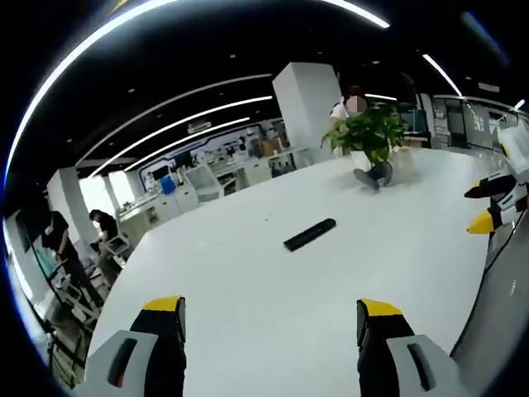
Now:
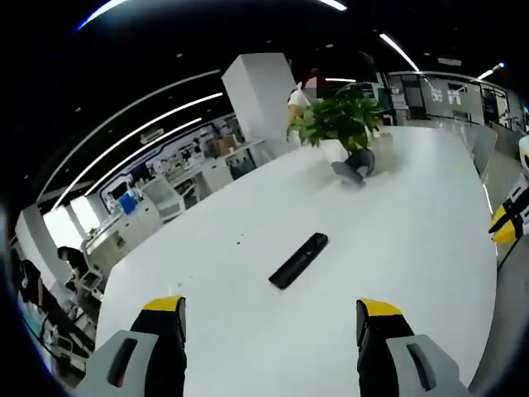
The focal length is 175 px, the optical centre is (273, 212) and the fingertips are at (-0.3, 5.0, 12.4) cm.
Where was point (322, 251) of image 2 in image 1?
[330, 231]
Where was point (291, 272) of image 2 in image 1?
[301, 240]
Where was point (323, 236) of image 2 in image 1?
[332, 221]
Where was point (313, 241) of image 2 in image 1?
[324, 222]
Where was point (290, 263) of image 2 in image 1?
[302, 234]
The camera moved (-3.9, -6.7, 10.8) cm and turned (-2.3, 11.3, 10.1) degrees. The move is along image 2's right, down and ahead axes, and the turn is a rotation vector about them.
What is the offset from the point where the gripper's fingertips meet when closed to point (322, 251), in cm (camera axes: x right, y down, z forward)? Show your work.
In image 1: (330, 231)
Lens distortion: too large to triangulate
Depth by eye ≈ 34.4 cm
Right of the camera ≈ 10.1 cm
Down from the camera ≈ 8.1 cm
From the fingertips = (right, down, depth) − fingertips = (10.1, 8.1, 34.4) − (-0.3, 5.0, 12.4) = (10.4, 3.1, 22.0) cm
Between the fingers? no
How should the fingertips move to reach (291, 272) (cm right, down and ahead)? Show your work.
In image 1: (301, 240)
Lens distortion: small
With the camera's turn undone = (301, 240) rotated by (2.3, -11.3, -10.1) degrees = (270, 230)
Shift in y = 230 − 272 = -42 px
Pixels from centre = 230 − 212 = 18 px
Depth = (focal length × move down − pixels from centre × move ahead) / shift = (175 × (-6.7) − 18 × 10.8) / (-42) = (-1172.5 − 194.4) / (-42) = -1366.9 / (-42) = 32.5 cm
Right of the camera ≈ 3.4 cm
Down from the camera ≈ 11.6 cm
From the fingertips = (right, down, depth) − fingertips = (3.4, 11.6, 32.5) − (-0.3, 5.0, 12.4) = (3.7, 6.6, 20.1) cm
Between the fingers? no
